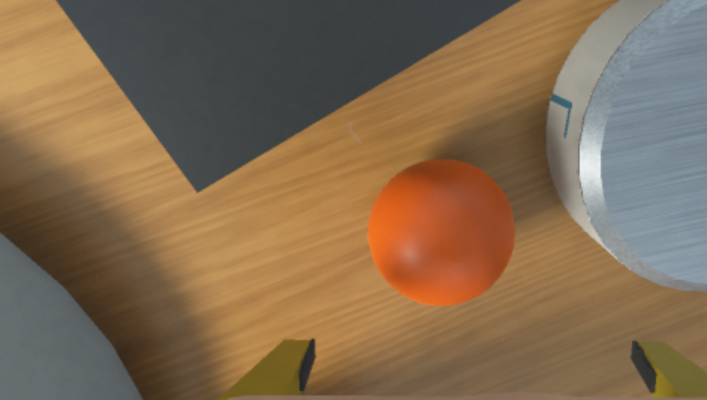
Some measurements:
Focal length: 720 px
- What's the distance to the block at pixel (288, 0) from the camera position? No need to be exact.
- The block at pixel (288, 0) sits about 6 inches away.
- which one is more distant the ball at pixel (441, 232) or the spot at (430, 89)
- Looks like the spot at (430, 89).
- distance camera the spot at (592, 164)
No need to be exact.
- 7 inches or so.
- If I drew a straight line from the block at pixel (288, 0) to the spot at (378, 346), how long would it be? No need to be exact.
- I get 4 inches.
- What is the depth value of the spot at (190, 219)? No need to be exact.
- It's about 8 inches away.
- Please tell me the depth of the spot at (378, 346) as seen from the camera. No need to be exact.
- Roughly 9 inches.
